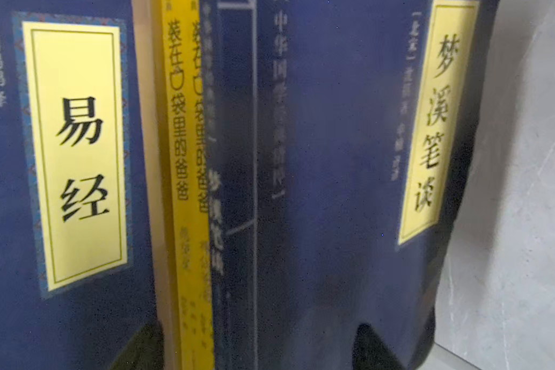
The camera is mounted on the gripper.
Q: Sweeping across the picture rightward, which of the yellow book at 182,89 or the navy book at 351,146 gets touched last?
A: The navy book.
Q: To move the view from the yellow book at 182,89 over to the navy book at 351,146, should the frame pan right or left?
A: Right.
